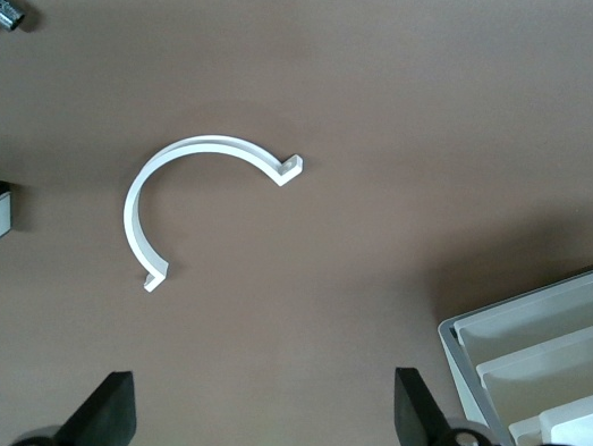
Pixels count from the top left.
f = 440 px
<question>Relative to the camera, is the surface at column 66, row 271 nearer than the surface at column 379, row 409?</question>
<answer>Yes</answer>
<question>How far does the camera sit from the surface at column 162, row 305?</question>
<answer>46.6 cm</answer>
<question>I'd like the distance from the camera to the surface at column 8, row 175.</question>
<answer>38.0 cm</answer>
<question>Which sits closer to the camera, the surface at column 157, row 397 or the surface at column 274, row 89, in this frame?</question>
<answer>The surface at column 274, row 89</answer>
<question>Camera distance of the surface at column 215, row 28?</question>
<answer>33.7 cm</answer>
